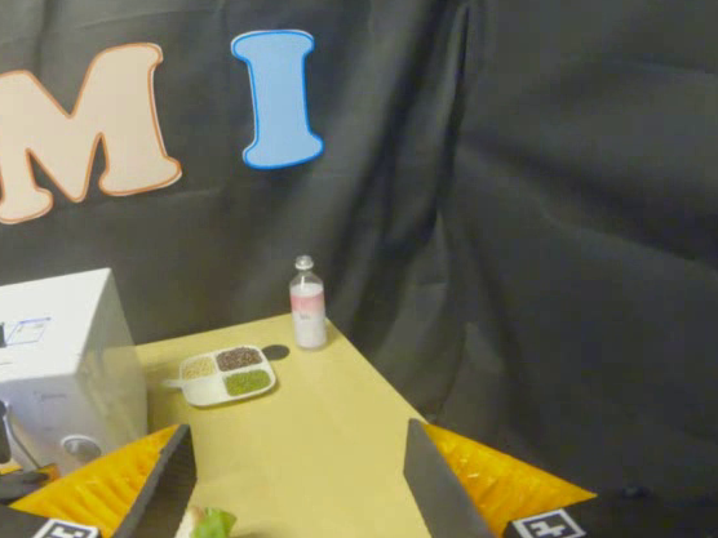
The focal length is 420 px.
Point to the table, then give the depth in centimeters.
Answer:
(318, 468), 47.3 centimeters

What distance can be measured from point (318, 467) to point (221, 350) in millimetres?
348

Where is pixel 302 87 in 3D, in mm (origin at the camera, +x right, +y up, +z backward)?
(-95, 391, -709)

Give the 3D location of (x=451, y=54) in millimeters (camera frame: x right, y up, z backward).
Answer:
(218, 514, -765)

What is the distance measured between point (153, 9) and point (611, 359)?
1099mm

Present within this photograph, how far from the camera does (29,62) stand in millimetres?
467

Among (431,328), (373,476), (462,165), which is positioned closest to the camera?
(373,476)

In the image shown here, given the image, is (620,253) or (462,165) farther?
(462,165)

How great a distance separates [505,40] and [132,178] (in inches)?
30.96

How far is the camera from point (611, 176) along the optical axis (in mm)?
583

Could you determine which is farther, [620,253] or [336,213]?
[336,213]

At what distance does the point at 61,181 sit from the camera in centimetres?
58.5

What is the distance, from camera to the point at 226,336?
80.3cm

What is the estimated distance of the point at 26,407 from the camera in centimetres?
28.3

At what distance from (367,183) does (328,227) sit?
13.2 centimetres

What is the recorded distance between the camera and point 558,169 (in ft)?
2.195

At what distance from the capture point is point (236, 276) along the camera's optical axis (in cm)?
81.3

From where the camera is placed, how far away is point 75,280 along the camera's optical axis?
49.9cm
